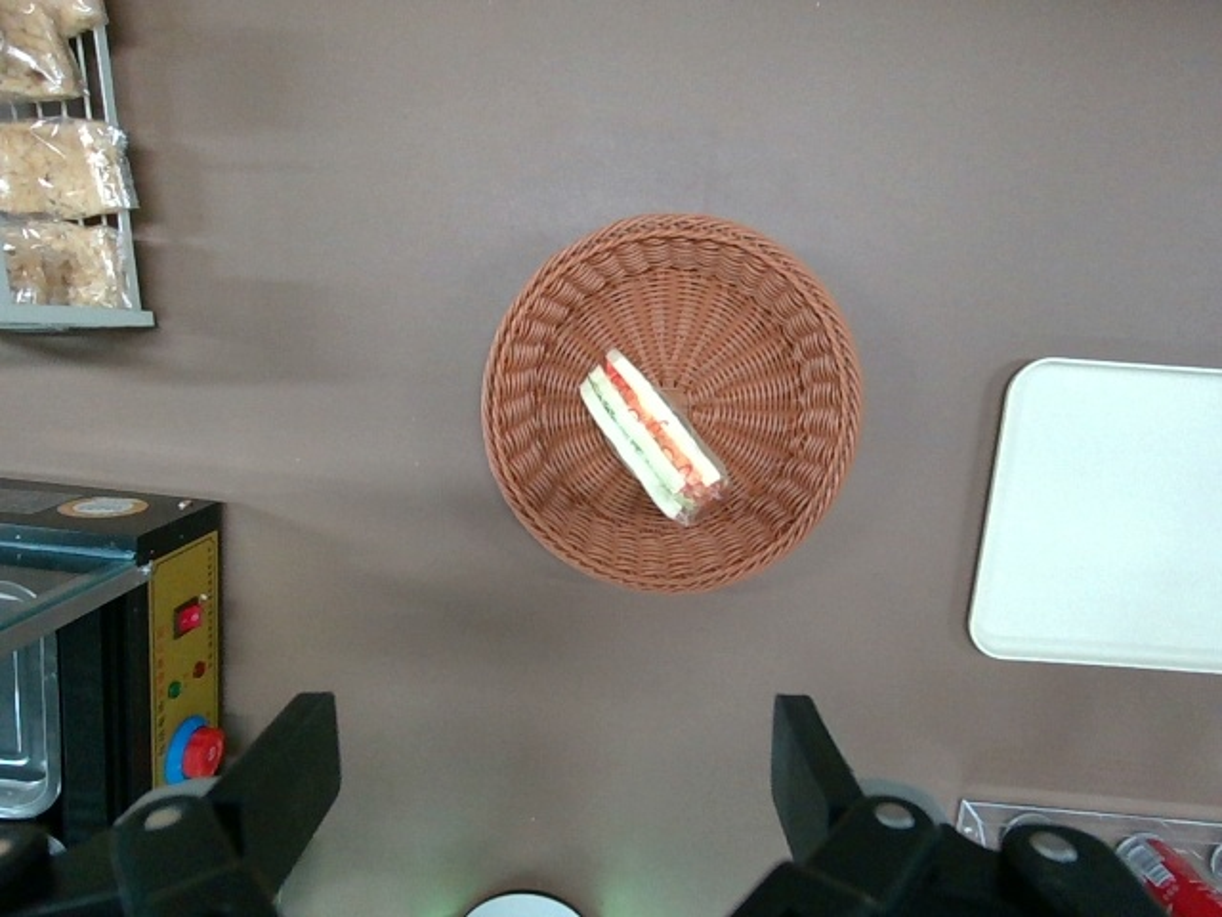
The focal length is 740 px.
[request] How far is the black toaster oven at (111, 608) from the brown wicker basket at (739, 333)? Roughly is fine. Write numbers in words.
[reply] fifty-one centimetres
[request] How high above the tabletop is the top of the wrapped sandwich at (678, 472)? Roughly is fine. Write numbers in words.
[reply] twelve centimetres
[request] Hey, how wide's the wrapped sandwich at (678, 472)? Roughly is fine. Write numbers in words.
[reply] five centimetres
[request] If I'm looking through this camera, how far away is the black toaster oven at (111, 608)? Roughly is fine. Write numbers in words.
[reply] fifty-three centimetres
